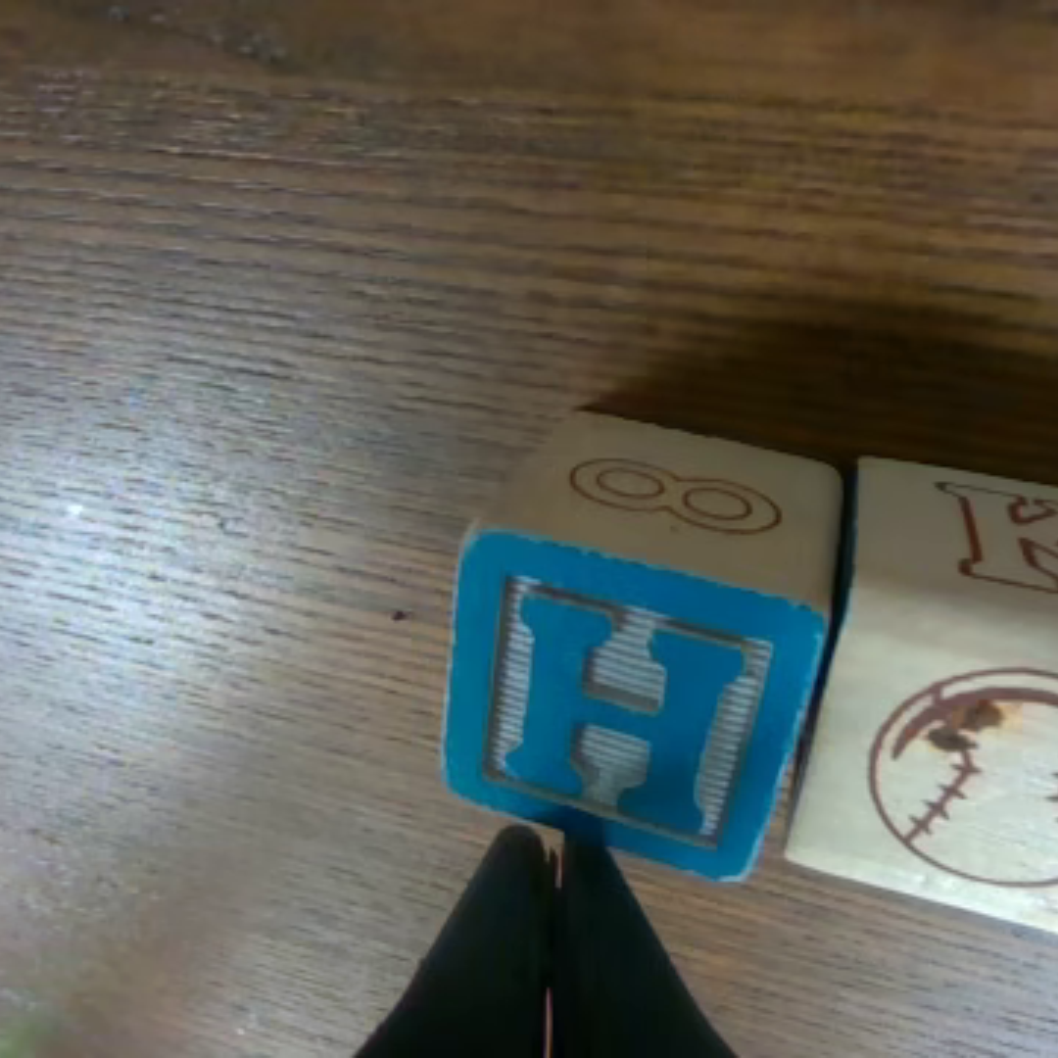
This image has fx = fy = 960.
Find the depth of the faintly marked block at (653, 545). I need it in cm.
About 7.7 cm
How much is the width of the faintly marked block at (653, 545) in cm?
About 3.0 cm
